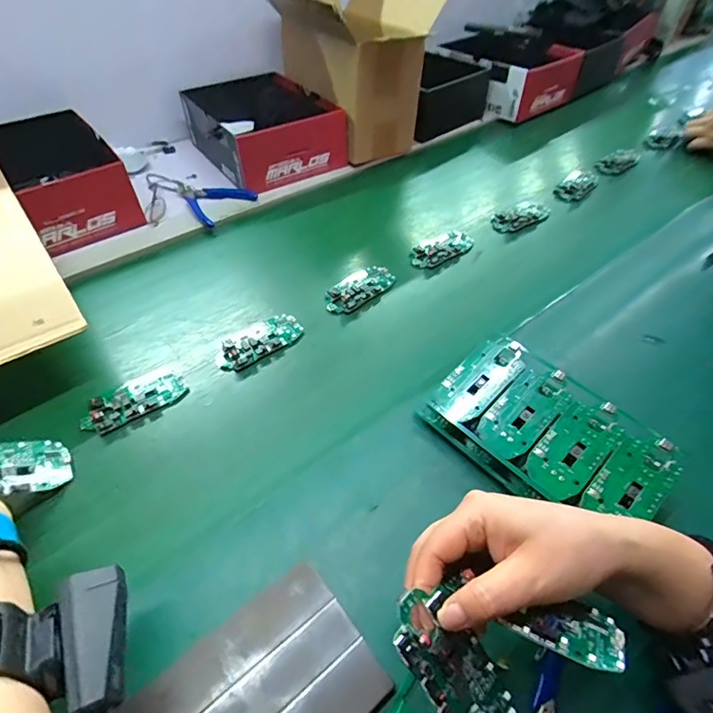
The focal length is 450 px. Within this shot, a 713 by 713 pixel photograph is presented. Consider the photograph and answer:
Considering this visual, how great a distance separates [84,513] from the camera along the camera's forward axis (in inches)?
14.33

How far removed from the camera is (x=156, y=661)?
0.964 feet

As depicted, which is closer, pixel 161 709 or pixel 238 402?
pixel 161 709

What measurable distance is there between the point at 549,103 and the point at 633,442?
0.73 m

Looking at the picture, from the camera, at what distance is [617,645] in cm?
24.1

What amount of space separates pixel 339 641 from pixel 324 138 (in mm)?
658

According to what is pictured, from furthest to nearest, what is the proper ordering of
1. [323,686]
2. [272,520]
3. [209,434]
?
[209,434] → [272,520] → [323,686]

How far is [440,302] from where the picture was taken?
613mm

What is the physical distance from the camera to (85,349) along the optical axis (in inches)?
18.73

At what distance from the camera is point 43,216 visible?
0.56 metres

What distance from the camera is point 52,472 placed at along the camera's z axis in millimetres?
382

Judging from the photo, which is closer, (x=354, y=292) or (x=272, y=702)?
(x=272, y=702)

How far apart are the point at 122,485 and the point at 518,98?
860 mm

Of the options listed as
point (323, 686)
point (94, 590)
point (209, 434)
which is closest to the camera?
point (94, 590)

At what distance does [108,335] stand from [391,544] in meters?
0.37

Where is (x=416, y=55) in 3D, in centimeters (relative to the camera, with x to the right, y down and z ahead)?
(8.7, -43.4, 64.7)

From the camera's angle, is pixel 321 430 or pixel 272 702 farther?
pixel 321 430

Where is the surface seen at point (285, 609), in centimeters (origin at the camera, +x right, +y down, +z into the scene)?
(-5.0, 17.9, 31.7)

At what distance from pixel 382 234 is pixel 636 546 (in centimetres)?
85.0

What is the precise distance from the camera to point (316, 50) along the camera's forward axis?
0.69 meters

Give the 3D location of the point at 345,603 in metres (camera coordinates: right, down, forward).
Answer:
(-0.008, 0.176, 0.319)

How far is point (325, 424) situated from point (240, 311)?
7.15 inches

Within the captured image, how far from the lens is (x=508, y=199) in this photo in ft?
2.68
